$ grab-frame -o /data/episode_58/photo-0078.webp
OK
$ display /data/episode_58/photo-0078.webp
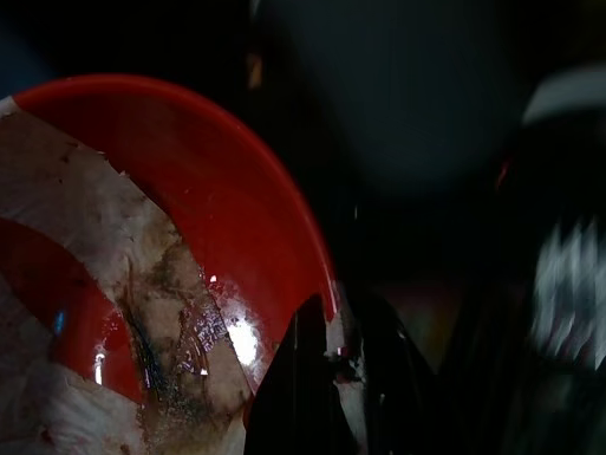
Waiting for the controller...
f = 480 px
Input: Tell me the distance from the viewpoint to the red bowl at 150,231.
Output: Roughly 0.153 m
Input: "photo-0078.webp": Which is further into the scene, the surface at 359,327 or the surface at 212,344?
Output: The surface at 212,344
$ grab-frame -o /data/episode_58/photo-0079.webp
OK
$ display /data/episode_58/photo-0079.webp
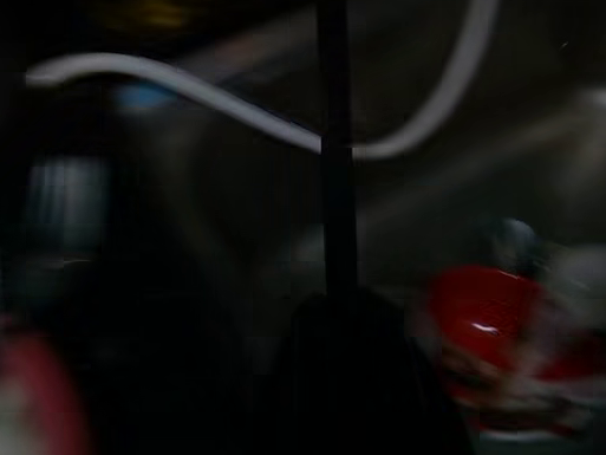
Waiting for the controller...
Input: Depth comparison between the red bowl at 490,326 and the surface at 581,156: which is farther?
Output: The surface at 581,156
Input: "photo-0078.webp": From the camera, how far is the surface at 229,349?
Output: Roughly 0.159 m
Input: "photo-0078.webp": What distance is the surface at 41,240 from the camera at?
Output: Roughly 0.156 m
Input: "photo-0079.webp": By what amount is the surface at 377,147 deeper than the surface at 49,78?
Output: Roughly 0.087 m
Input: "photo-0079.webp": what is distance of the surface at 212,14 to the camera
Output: Roughly 0.324 m
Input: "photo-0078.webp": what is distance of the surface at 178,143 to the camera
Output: Roughly 0.128 m
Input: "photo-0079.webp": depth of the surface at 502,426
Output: Roughly 0.308 m
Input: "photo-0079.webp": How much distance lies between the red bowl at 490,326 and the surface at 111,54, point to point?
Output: Roughly 0.334 m
